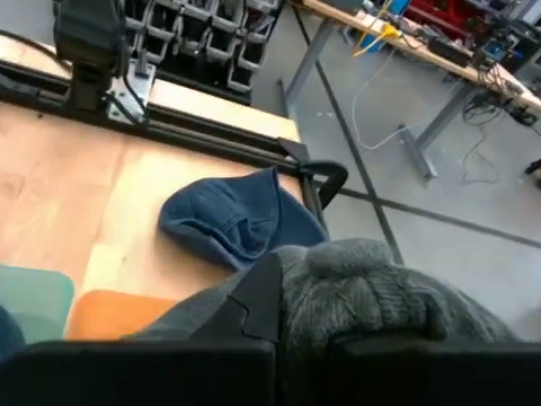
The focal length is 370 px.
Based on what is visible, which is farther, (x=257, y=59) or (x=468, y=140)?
(x=468, y=140)

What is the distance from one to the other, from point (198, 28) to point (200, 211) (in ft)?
6.05

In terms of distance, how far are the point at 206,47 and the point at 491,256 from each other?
2205mm

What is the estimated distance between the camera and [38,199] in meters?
0.41

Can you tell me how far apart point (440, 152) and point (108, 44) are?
326.6 centimetres

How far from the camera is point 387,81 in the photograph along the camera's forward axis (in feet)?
12.91

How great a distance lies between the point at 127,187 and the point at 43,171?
0.343 feet

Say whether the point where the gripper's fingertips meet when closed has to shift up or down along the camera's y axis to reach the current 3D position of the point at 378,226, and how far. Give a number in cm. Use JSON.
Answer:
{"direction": "down", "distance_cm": 11.6}

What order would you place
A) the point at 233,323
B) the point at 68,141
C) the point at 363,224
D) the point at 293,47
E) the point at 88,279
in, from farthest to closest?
the point at 293,47 → the point at 363,224 → the point at 68,141 → the point at 88,279 → the point at 233,323

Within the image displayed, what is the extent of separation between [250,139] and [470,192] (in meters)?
2.81

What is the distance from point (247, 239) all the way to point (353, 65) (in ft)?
12.53

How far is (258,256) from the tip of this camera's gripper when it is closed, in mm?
368

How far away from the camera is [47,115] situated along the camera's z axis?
0.50 metres

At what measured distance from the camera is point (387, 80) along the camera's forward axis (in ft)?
12.99

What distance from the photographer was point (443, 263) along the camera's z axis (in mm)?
2187

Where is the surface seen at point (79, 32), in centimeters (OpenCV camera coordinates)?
(-23.6, -21.1, 43.1)

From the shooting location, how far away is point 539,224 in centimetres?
304.7

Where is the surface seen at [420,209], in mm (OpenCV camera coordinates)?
(995, 42, 2502)

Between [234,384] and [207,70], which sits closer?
[234,384]

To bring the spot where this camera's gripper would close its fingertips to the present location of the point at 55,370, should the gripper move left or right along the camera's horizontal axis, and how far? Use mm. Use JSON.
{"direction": "left", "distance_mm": 23}

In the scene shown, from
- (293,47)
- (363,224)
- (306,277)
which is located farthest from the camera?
(293,47)

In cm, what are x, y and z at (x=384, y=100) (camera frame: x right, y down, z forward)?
(108.6, -97.5, 358.1)

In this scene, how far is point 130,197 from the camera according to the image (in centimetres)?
47.0

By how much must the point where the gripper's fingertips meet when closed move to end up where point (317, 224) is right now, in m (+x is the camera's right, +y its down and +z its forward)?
(0.061, 0.011, 0.396)

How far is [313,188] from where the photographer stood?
2.062 feet

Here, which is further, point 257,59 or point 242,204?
point 257,59

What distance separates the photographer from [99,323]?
314 mm
